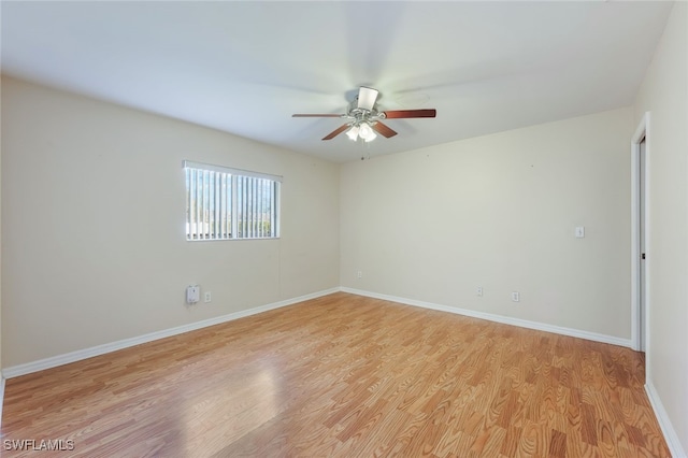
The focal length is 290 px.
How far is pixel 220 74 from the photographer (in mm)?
2379

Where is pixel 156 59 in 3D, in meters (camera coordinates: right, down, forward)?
(-1.39, -1.26, 2.15)

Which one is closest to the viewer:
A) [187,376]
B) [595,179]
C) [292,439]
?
[292,439]

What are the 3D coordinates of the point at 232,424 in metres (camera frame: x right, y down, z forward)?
(-0.71, 1.24, 1.84)

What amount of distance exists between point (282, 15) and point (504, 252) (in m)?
3.59

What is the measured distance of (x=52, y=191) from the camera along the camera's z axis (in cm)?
261

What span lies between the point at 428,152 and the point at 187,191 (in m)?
3.41

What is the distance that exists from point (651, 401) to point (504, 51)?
2.65m

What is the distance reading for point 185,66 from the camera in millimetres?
2242

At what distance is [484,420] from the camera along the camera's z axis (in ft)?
6.12

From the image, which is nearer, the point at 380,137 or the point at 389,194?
the point at 380,137

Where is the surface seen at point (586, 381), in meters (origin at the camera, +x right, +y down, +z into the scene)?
(1.95, 1.22, 2.33)

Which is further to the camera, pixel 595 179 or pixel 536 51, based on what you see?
pixel 595 179

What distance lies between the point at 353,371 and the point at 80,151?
129 inches

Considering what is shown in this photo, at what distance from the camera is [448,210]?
427cm

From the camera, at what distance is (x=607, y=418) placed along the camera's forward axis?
187cm

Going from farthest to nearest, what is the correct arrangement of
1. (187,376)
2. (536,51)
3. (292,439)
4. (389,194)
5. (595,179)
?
1. (389,194)
2. (595,179)
3. (187,376)
4. (536,51)
5. (292,439)

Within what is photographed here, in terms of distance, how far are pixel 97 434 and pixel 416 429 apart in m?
1.93

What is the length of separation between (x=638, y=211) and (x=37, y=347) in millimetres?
5762

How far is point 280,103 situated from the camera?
291 cm

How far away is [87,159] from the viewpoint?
2801 mm

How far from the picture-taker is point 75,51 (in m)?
2.05

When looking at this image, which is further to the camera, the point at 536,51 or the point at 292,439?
the point at 536,51
